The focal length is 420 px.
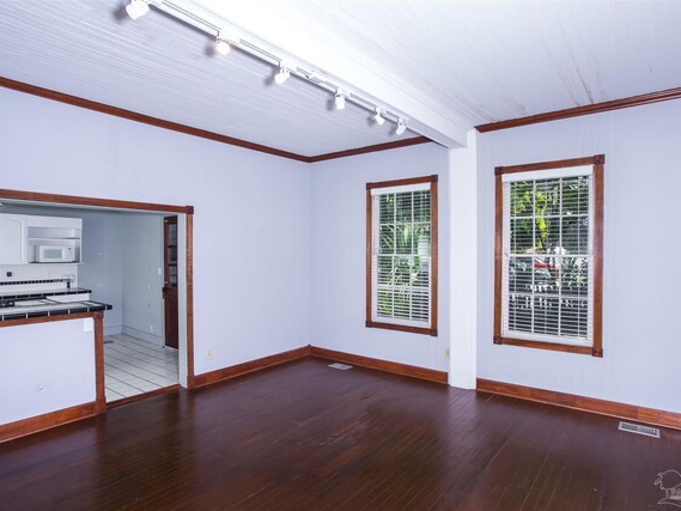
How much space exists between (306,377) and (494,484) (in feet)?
9.00

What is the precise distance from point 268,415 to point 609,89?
13.8 feet

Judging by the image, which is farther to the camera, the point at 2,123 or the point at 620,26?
the point at 2,123

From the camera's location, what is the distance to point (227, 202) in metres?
5.16

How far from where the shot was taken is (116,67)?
125 inches

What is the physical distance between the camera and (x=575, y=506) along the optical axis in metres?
2.58

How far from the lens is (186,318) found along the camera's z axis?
15.4 feet

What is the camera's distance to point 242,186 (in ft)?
17.5

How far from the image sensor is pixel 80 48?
2.86m

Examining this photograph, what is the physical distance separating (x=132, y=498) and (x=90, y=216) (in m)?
5.88

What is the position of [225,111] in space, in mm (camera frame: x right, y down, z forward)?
(-1135, -1419, 4179)

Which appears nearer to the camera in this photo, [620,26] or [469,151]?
[620,26]

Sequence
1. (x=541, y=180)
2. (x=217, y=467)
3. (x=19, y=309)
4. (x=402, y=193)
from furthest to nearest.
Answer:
(x=402, y=193) → (x=541, y=180) → (x=19, y=309) → (x=217, y=467)

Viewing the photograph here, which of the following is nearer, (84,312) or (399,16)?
(399,16)

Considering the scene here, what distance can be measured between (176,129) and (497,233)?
12.0 feet

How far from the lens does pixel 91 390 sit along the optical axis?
3.95 m

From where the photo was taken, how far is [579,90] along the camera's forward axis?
3.65 meters

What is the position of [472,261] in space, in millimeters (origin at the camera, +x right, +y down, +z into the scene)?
(1460, 67, 4702)

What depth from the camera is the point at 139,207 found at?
168 inches

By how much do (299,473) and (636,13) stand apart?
3.61m

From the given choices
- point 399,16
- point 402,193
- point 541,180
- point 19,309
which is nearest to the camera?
point 399,16

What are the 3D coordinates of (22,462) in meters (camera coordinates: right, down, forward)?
(-2.32, 1.51, 3.08)

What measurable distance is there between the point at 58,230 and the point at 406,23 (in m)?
6.14
